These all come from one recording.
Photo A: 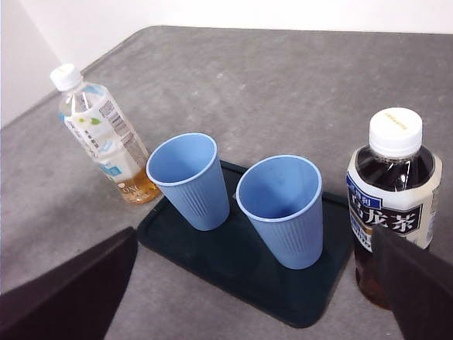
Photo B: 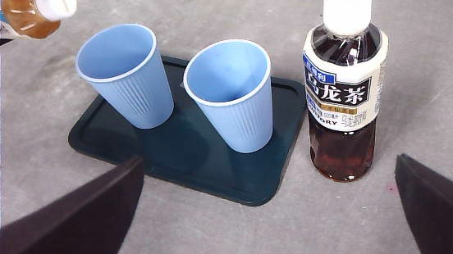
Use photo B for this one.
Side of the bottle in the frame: right.
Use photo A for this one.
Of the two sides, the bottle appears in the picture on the left.
